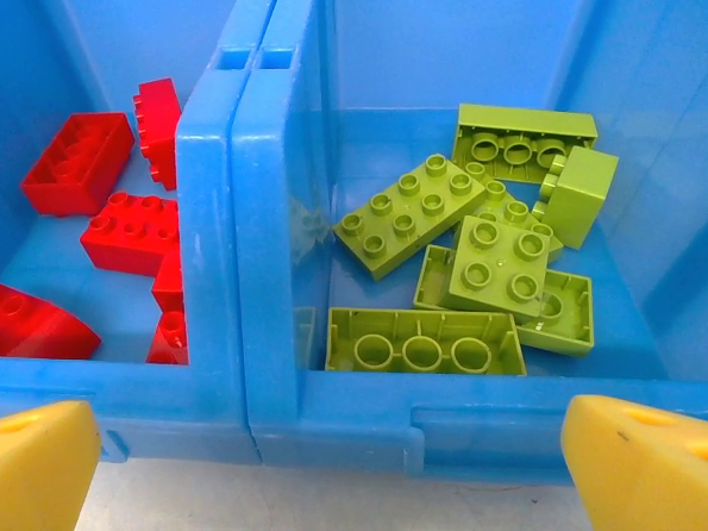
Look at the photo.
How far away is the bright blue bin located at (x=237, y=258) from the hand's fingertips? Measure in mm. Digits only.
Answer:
38
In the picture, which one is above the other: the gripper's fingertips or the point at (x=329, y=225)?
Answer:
the point at (x=329, y=225)
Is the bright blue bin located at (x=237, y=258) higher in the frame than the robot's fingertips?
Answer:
yes
